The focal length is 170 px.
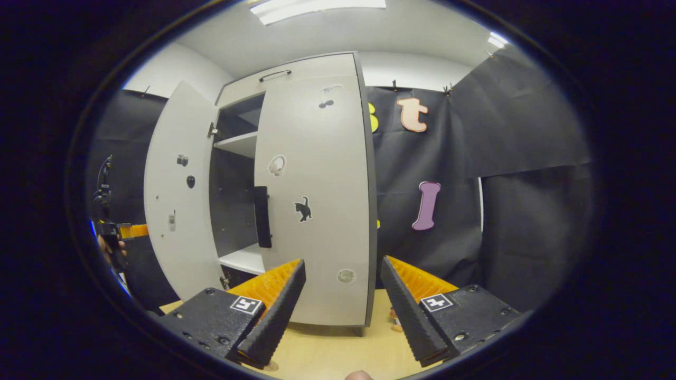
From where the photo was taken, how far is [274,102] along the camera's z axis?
384 mm

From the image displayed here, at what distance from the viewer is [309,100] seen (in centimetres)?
37.3

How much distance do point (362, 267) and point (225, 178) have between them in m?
0.551

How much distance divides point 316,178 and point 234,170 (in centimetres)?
41.2

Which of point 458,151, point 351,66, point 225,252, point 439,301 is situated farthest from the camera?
point 458,151

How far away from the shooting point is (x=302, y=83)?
1.242ft

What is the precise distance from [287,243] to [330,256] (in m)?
0.109

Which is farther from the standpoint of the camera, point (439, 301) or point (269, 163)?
point (269, 163)

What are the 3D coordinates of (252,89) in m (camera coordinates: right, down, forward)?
(-0.283, -0.390, 0.399)

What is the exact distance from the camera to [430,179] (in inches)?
32.13

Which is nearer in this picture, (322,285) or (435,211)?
(322,285)

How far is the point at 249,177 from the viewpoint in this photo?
0.670m

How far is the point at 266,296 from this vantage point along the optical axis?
0.266 ft

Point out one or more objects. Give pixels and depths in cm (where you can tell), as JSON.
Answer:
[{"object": "light wooden bench", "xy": [327, 351]}, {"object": "cabinet", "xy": [296, 174], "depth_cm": 37.5}]

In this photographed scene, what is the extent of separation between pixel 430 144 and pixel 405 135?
0.516ft

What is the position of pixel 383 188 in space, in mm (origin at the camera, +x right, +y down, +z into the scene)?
(235, -36, 873)

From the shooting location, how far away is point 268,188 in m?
0.382

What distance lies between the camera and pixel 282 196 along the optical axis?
37.9 cm
